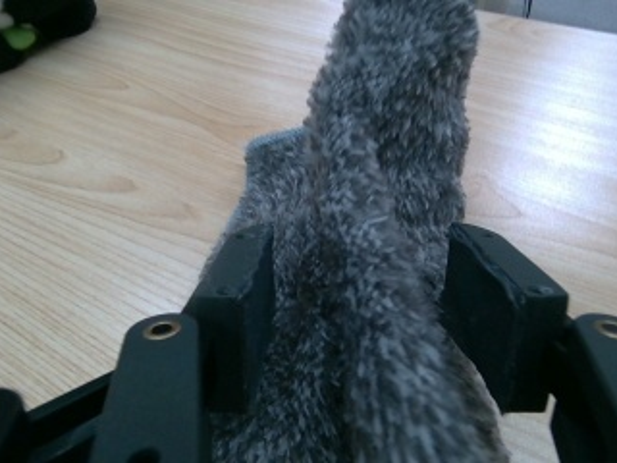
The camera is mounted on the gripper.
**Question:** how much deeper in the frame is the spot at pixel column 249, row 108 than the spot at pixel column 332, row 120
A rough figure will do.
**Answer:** 10 centimeters

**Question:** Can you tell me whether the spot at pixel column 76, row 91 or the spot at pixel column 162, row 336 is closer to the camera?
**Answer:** The spot at pixel column 162, row 336

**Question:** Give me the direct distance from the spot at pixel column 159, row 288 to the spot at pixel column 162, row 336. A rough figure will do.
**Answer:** 10 centimeters

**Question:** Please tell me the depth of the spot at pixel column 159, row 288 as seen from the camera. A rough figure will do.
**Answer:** 16 centimeters

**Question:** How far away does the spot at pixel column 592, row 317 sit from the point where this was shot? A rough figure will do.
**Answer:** 7 centimeters

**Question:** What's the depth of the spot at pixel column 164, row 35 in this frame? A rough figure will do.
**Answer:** 30 centimeters

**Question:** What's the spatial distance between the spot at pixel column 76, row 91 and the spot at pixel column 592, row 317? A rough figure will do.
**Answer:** 29 centimeters

